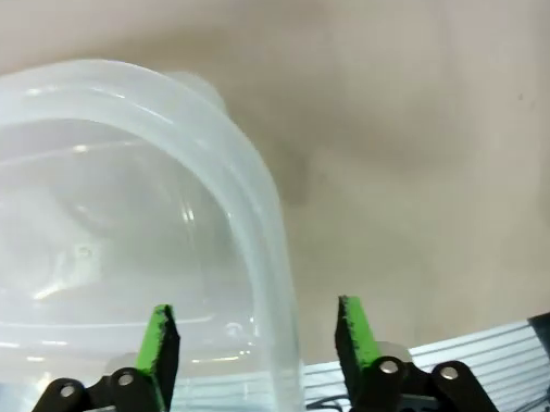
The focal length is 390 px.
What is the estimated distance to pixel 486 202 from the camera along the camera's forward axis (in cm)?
18.1

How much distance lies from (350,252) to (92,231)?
0.130 metres

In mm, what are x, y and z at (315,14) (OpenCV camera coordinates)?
(16, -73, 138)

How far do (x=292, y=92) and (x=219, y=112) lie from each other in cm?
3.1

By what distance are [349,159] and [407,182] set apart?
30mm

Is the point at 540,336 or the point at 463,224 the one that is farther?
the point at 540,336

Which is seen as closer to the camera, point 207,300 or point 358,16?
point 358,16

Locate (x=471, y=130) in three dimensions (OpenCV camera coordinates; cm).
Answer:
(8.9, -3.4, 16.2)

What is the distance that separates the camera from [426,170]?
6.76 inches

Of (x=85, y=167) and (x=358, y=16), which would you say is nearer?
(x=358, y=16)

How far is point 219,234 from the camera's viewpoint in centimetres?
18.5

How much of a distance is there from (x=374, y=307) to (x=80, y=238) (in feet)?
0.538

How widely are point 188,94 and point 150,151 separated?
31 mm

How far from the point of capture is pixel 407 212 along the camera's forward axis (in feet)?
0.600

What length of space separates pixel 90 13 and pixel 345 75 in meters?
0.105

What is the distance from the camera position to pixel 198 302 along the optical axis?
0.683ft

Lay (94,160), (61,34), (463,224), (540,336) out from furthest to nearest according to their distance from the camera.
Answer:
1. (540,336)
2. (463,224)
3. (94,160)
4. (61,34)

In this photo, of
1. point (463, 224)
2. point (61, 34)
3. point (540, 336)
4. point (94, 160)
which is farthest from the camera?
point (540, 336)

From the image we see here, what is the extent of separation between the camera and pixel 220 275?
0.198 meters

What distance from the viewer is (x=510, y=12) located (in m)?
0.133

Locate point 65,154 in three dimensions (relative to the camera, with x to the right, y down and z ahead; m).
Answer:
(-0.095, -0.025, 0.163)

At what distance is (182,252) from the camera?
19.1 cm

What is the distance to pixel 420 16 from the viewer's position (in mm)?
137
